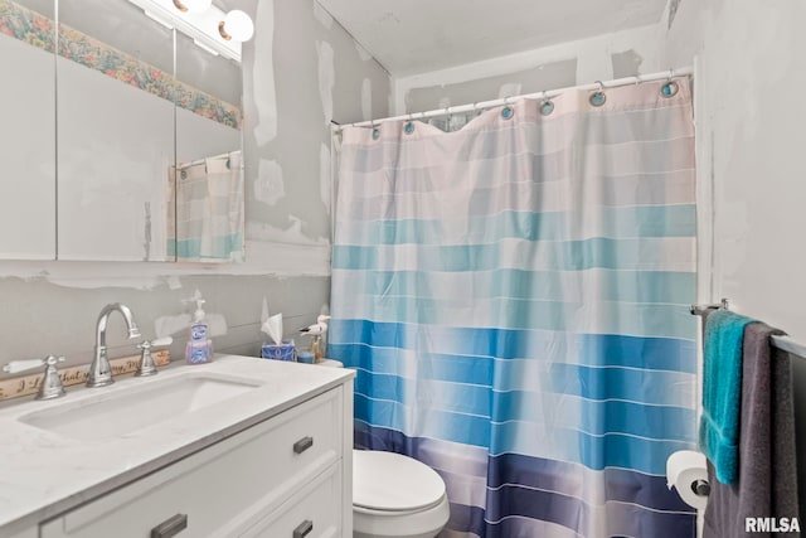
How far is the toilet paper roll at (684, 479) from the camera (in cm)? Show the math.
Endpoints: (691, 450), (691, 507)
Actual size ~ 15.6 cm
Size in pixels = 507 - 450 = 57 px
Focal length ~ 390 px
Distance from the camera = focal length * actual size / size in pixels = 390 * 15.6 / 57 = 106.7 cm
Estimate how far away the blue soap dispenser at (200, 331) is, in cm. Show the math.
Endpoints: (198, 290), (198, 364)
Actual size ~ 22.4 cm
Size in pixels = 364 - 290 = 74 px
Distance from the camera = focal length * actual size / size in pixels = 390 * 22.4 / 74 = 118.1 cm
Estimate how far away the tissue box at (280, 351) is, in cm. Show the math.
Endpoints: (260, 351), (296, 351)
Actual size ~ 13.2 cm
Size in pixels = 296 - 260 = 36 px
Distance from the camera = focal length * actual size / size in pixels = 390 * 13.2 / 36 = 143.0 cm
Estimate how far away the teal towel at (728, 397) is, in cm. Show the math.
Endpoints: (738, 314), (719, 482)
Actual size ~ 34.2 cm
Size in pixels = sqrt((738 - 719)**2 + (482 - 314)**2) = 169 px
Distance from the camera = focal length * actual size / size in pixels = 390 * 34.2 / 169 = 78.9 cm
